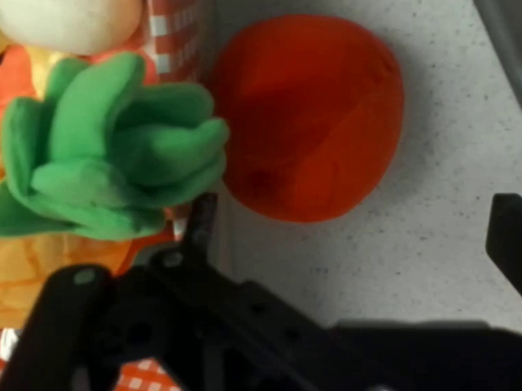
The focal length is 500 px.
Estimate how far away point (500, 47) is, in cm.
20.8
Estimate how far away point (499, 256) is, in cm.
15.3
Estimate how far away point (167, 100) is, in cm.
11.9
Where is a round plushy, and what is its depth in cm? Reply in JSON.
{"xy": [305, 78], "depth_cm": 16.2}
